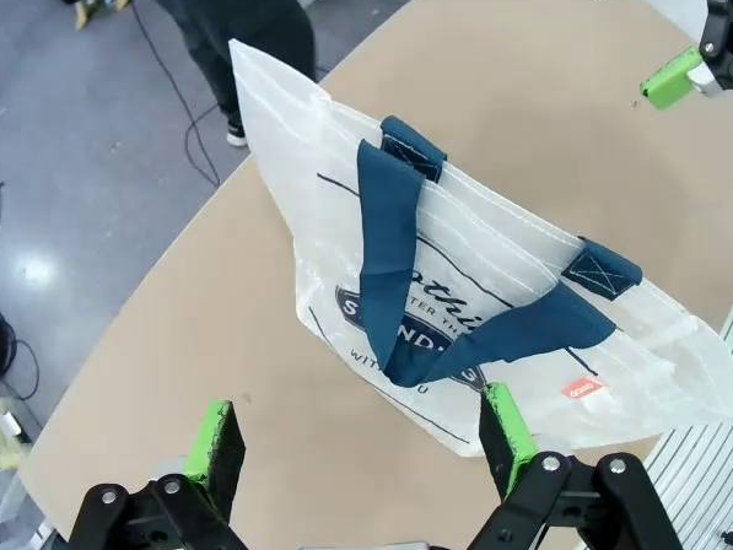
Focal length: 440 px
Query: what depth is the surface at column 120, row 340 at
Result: 0.49 m.
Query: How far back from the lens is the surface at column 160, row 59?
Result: 1.63 m.
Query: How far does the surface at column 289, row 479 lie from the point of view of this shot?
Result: 0.45 m.
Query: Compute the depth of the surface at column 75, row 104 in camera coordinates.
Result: 1.64 m.
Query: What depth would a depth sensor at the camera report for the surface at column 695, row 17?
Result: 0.49 m.
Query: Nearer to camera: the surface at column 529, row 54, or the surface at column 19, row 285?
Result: The surface at column 529, row 54.
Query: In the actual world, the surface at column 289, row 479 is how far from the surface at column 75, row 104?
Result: 2.01 m.
